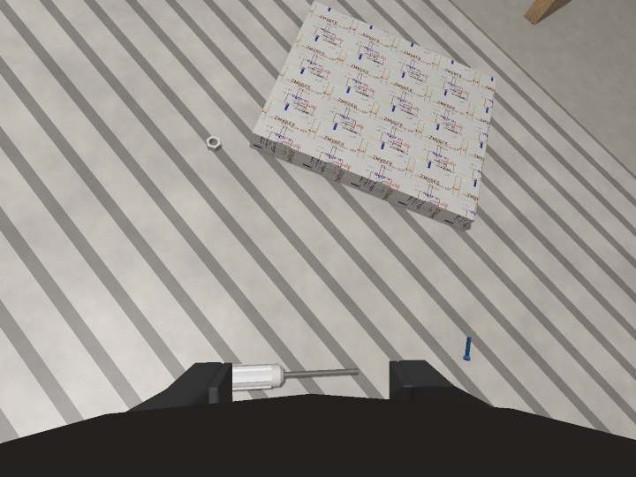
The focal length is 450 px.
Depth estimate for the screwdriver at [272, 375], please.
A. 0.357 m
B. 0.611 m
A
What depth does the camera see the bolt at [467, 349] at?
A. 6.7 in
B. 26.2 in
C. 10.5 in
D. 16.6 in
D
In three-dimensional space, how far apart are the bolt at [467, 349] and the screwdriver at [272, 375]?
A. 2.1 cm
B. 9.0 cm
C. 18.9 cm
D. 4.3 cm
C
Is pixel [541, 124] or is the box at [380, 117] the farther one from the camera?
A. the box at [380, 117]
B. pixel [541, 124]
B
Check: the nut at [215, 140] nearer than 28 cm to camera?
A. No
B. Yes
A
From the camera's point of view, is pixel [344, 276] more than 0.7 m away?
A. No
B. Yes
A
